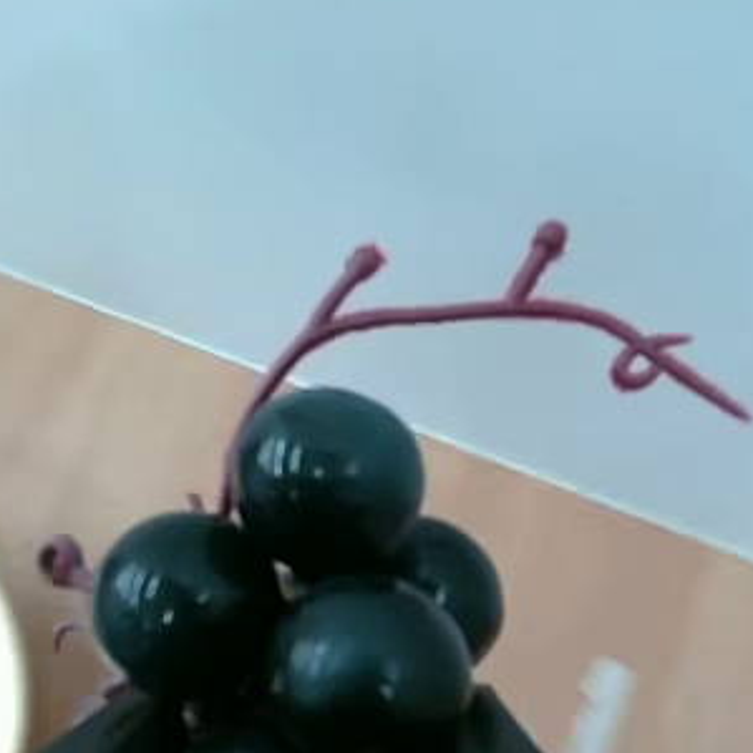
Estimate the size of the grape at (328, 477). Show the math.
Physical span ≈ 2.1 cm
Opposite edges: (238, 505), (419, 450)
Span in the image = √((419 - 238)² + (505 - 450)²) = 189 px
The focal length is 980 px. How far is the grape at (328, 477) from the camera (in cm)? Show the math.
Distance = focal length × physical span / span in the image = 980 × 2.1 / 189 = 10.9 cm
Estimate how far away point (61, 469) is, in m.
0.39
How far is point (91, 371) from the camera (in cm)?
41.2
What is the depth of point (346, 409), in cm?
10.8
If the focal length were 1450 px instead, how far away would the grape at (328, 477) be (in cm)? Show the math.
Distance = focal length × physical span / span in the image = 1450 × 2.1 / 189 = 16.1 cm
